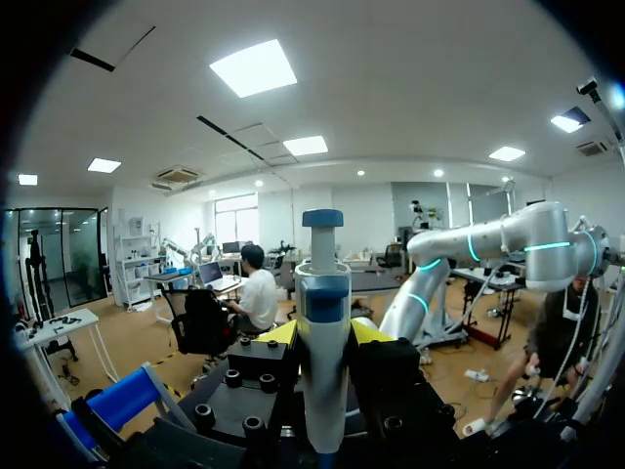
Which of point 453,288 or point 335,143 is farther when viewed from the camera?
point 453,288

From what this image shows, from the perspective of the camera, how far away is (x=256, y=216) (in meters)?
5.498

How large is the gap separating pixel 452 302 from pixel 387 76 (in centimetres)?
343.9

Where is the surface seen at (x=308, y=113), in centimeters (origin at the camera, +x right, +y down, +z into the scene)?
(-16.6, -151.8, 206.4)

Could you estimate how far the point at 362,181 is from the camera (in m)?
5.050

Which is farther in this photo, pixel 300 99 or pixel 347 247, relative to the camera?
pixel 347 247

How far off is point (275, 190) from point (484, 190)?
20.324ft

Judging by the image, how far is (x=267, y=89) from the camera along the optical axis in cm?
144.1

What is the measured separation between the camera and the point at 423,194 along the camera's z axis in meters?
5.014

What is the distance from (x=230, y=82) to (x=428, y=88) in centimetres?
184.3

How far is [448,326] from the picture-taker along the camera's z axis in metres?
1.959

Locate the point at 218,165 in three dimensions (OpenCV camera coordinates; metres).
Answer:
(-1.918, -1.455, 3.282)

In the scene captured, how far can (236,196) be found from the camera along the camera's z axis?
5556 mm

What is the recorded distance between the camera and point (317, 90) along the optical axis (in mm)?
1616

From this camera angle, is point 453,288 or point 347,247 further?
point 347,247

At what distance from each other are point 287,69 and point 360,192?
4165 mm

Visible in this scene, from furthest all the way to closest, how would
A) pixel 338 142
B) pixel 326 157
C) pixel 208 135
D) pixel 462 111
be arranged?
pixel 326 157 → pixel 338 142 → pixel 208 135 → pixel 462 111

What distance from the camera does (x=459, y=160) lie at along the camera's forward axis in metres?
3.268

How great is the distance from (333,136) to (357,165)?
1.239 m

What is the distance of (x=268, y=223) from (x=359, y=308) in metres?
3.800

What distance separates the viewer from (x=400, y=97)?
1.667 meters

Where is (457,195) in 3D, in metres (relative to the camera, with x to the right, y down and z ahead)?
(3.842, -1.384, 4.890)

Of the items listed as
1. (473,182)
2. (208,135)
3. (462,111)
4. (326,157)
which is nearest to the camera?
(462,111)
